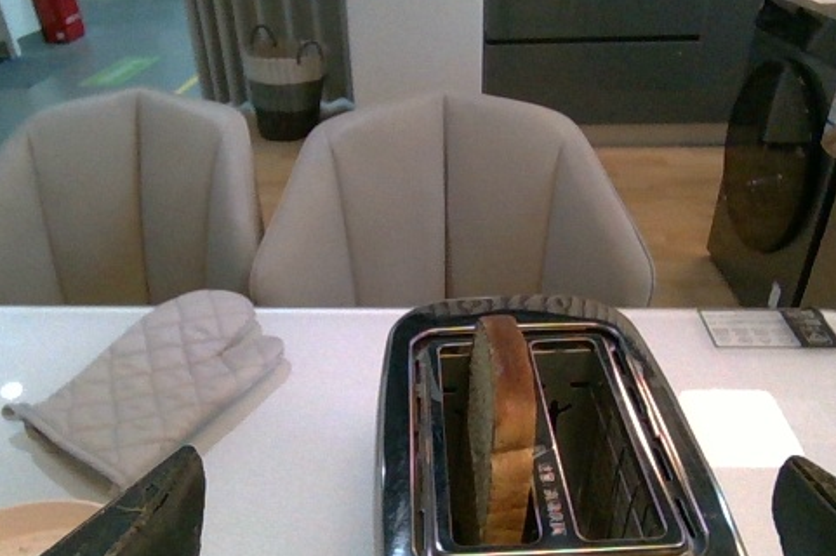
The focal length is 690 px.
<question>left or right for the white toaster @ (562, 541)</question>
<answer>Easy: right.</answer>
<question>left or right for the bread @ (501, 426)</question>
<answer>Easy: right.</answer>
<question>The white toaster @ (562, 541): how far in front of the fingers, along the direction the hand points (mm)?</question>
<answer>127 millimeters or so.</answer>
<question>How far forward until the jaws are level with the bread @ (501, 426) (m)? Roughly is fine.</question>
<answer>About 0.16 meters, forward only.</answer>
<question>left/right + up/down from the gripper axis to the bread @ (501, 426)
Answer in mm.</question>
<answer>Move the gripper 22 millimeters right and 122 millimeters down.</answer>
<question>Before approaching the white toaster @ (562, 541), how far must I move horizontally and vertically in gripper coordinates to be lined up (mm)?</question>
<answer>Go 46 millimeters right and 153 millimeters down.</answer>
